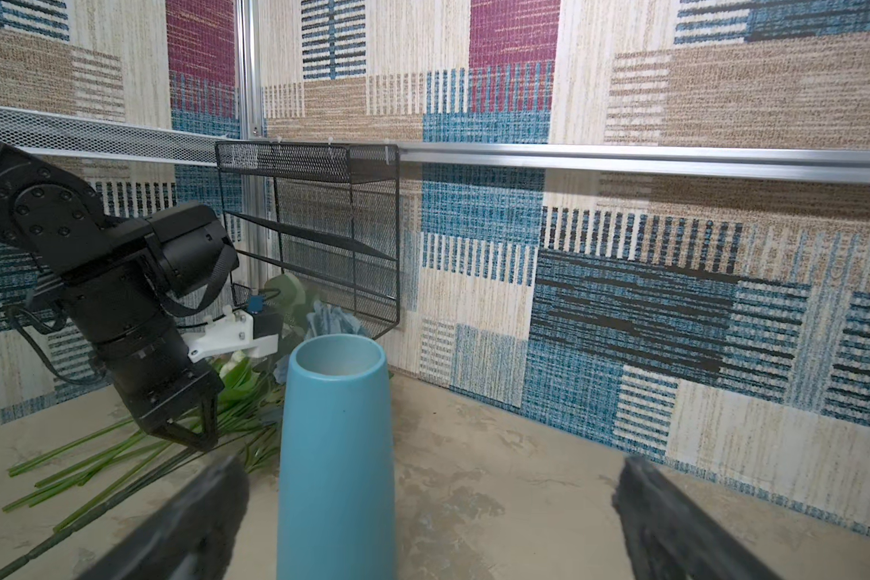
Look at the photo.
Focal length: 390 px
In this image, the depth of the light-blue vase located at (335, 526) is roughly 27.0 centimeters.
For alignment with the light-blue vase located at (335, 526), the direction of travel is left.
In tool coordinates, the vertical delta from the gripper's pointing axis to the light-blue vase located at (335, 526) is 18.8 centimeters down.
